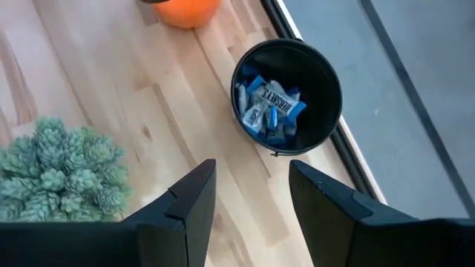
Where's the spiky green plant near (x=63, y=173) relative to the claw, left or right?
left
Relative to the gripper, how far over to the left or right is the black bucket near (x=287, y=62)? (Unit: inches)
2.4 inches to the right
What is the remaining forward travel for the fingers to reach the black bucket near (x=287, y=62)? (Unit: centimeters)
about 26.3 centimeters
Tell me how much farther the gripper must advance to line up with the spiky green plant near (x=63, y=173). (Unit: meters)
about 0.114 meters
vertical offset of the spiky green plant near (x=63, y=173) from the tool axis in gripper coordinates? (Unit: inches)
2.6 inches down
